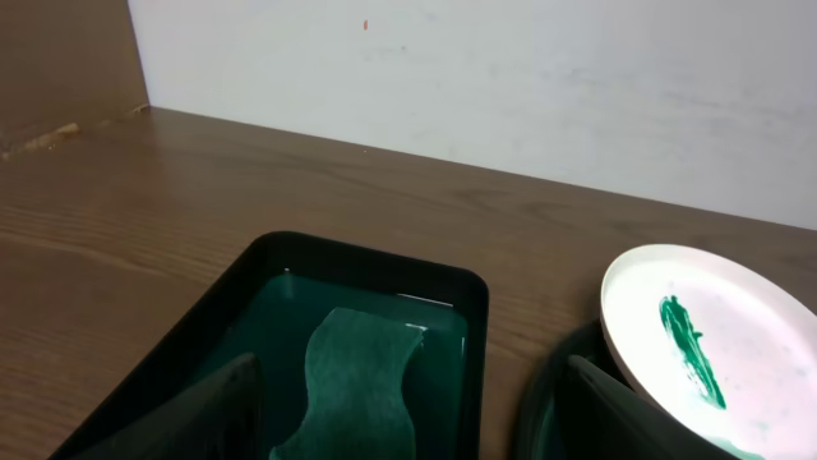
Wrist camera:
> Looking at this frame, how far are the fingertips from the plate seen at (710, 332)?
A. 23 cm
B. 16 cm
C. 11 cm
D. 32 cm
D
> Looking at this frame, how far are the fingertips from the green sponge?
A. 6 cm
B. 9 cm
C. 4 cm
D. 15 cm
D
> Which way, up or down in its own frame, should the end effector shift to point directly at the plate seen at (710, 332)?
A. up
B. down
B
